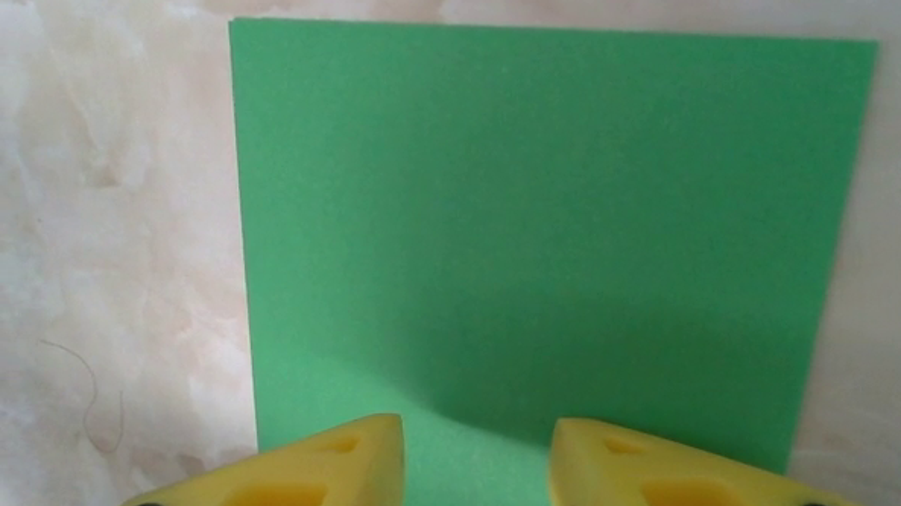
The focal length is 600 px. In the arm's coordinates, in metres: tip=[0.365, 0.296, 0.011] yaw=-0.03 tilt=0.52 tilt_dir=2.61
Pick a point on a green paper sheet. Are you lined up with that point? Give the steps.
Green paper sheet: at (509, 231)
Where the gripper would land: (497, 428)
Gap right in the image ≈ 0.002 m
Gap up in the image ≈ 0.034 m
Image right, in the arm's axes = (cos(yaw), sin(yaw)) = (cos(-0.03), sin(-0.03)) = (1.000, -0.030)
Image up, in the arm's axes = (-sin(yaw), cos(yaw)) = (0.030, 1.000)
Move = gap right × image right + gap up × image up = 0.002 × (1.000, -0.030) + 0.034 × (0.030, 1.000) = (0.003, 0.034) m
New position = tip + move = (0.365, 0.296) + (0.003, 0.034) = (0.368, 0.330) m
Length of the move = √(0.003² + 0.034²) = 0.034 m
Lined up (within 0.02 m)? 0.034 ≥ 0.02, so no
